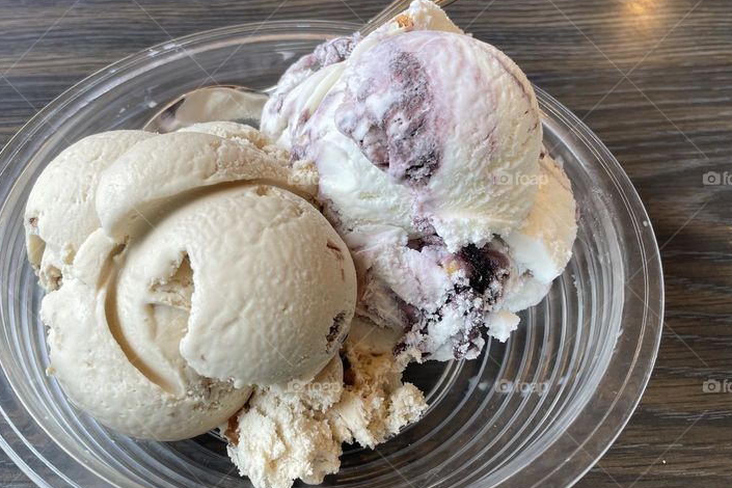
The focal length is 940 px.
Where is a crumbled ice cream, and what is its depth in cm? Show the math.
Position in the image: (323, 415)
Edges: (236, 465), (400, 374)
Size in pixels = sqrt((400 - 236)^2 + (465 - 374)^2) = 188 px
Real size ≈ 4.4 cm
Depth = focal length * real size / size in pixels = 940 * 4.4 / 188 = 22.0 cm
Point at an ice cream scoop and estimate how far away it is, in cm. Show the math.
Position in the image: (429, 179)
Edges: (363, 38), (507, 334)
Size in pixels = sqrt((507 - 363)^2 + (334 - 38)^2) = 329 px
Real size ≈ 7.7 cm
Depth = focal length * real size / size in pixels = 940 * 7.7 / 329 = 22.0 cm
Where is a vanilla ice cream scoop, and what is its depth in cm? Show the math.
Position in the image: (190, 279)
Edges: (75, 401), (299, 164)
Size in pixels = sqrt((299 - 75)^2 + (401 - 164)^2) = 326 px
Real size ≈ 7.3 cm
Depth = focal length * real size / size in pixels = 940 * 7.3 / 326 = 21.0 cm
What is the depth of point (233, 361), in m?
0.202
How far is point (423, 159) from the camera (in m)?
0.210
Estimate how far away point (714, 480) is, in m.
0.243
